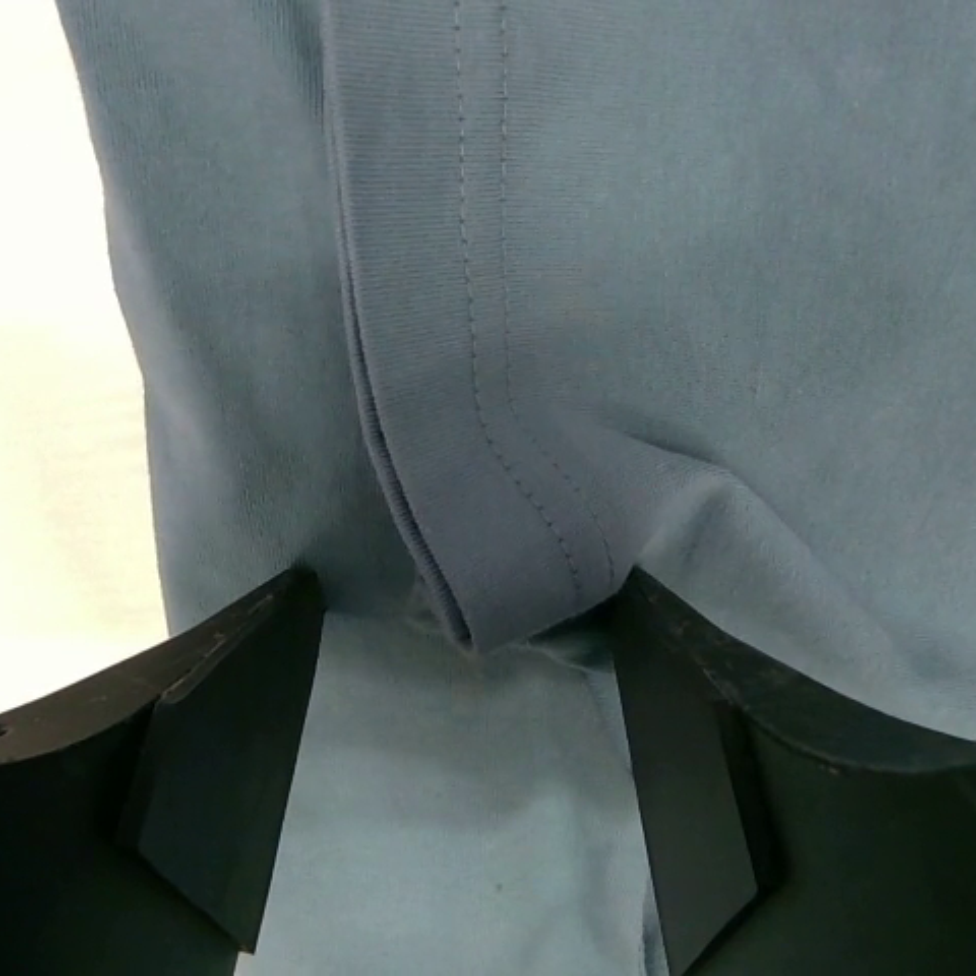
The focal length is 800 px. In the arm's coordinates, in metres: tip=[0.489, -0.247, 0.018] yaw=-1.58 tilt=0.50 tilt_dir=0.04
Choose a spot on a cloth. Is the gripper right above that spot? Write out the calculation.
Cloth: pixel (527, 299)
Going straight down, the gripper lands at: (458, 586)
Gap right in the picture ≈ 0.013 m
Gap up in the picture ≈ 0.053 m
Picture right, in the arm's axes = (cos(yaw), sin(yaw)) = (cos(-1.58), sin(-1.58)) = (-0.009, -1.000)
Picture up, in the arm's axes = (-sin(yaw), cos(yaw)) = (1.000, -0.009)
Move = gap right * picture right + gap up * picture up = 0.013 * (-0.009, -1.000) + 0.053 * (1.000, -0.009) = (0.053, -0.013) m
Target = tip + move = (0.489, -0.247) + (0.053, -0.013) = (0.542, -0.260) m
Length of the move = sqrt(0.053^2 + (-0.013)^2) = 0.055 m
Lined up (within 0.02 m)? 0.055 >= 0.02, so no
